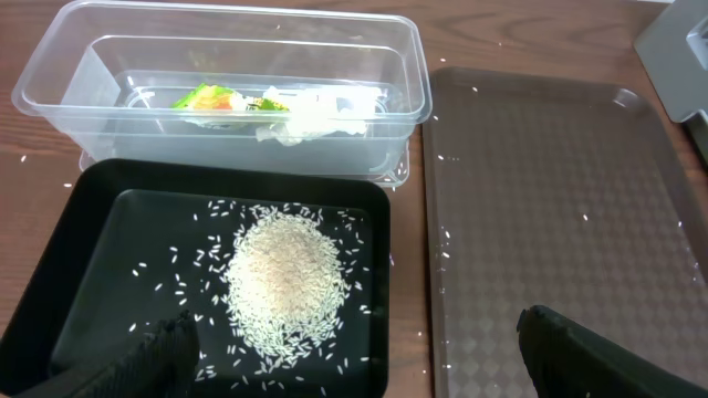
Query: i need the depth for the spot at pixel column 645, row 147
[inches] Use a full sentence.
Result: The spot at pixel column 645, row 147 is at a depth of 17.1 inches.
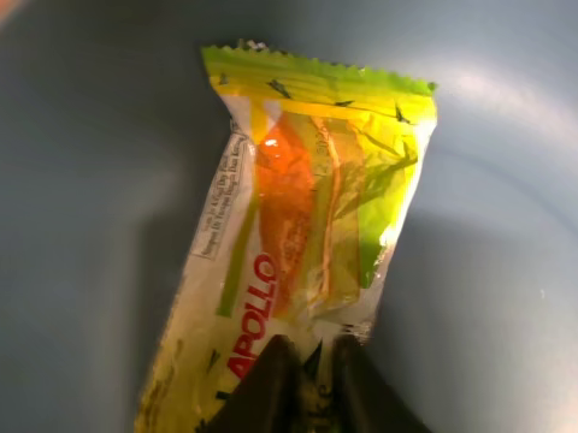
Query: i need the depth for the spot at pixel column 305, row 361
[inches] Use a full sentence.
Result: The spot at pixel column 305, row 361 is at a depth of 3.4 inches.
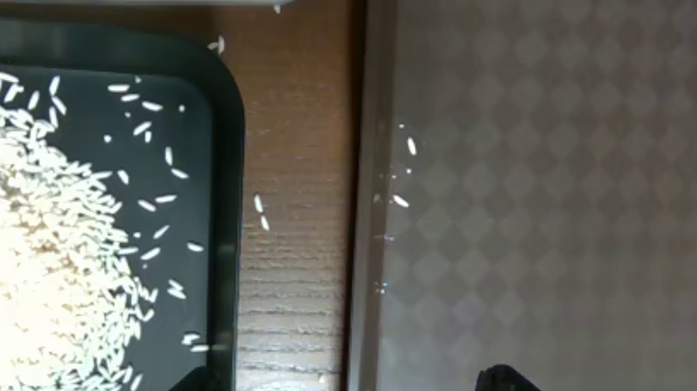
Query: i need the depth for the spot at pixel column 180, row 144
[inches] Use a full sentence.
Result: The spot at pixel column 180, row 144 is at a depth of 7.8 inches.
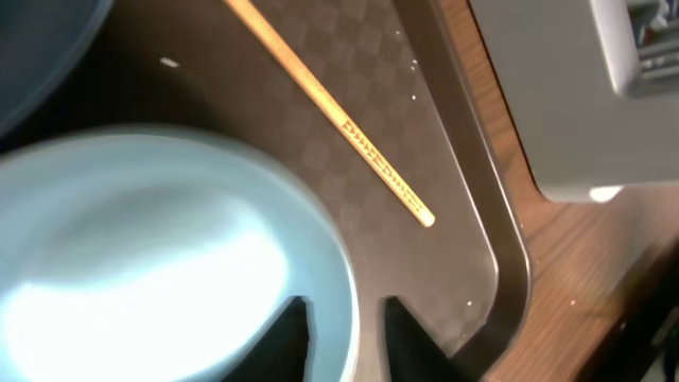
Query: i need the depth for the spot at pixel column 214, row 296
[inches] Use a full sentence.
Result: The spot at pixel column 214, row 296 is at a depth of 5.5 inches.
